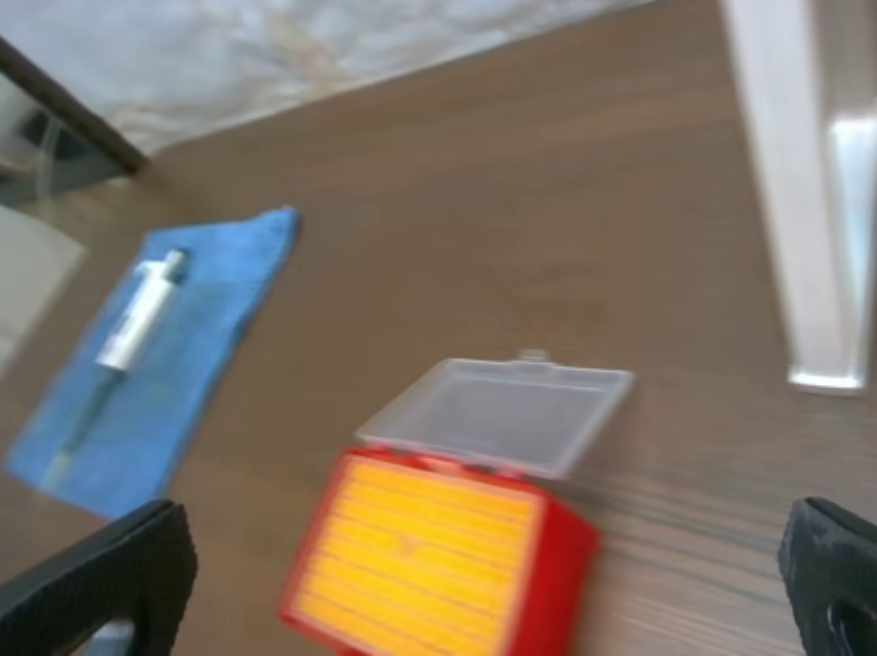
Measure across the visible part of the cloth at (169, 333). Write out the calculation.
Real size ≈ 30.4 cm
Opposite edges: (67, 501), (239, 221)
Size in the image = √((239 − 67)² + (501 − 221)²) = 329 px
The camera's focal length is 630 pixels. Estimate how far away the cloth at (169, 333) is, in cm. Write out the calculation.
Depth = focal length × real size ÷ size in the image = 630 × 30.4 ÷ 329 = 58.2 cm
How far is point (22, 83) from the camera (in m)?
0.884
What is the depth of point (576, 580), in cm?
27.8
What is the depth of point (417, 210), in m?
0.507
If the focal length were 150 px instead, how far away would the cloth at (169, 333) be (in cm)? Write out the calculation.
Depth = focal length × real size ÷ size in the image = 150 × 30.4 ÷ 329 = 13.9 cm
